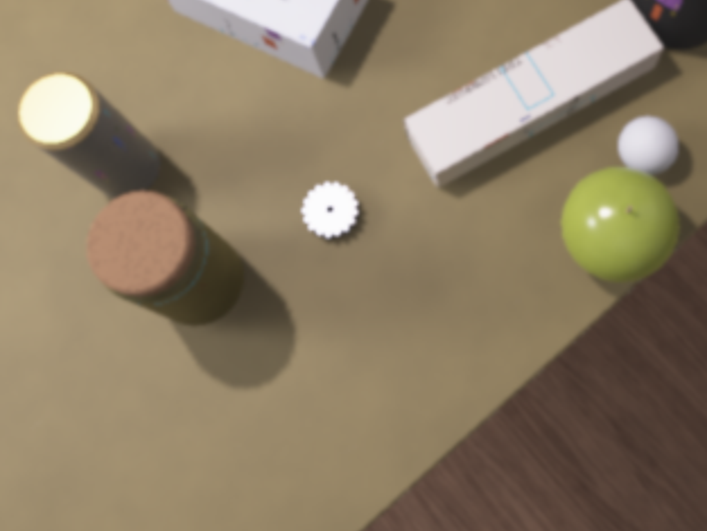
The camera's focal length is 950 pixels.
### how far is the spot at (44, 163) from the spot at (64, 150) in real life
149 millimetres

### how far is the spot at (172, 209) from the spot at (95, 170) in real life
106 millimetres

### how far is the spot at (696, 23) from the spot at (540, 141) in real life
143 millimetres

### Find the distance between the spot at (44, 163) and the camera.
760 millimetres

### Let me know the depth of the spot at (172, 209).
592 millimetres

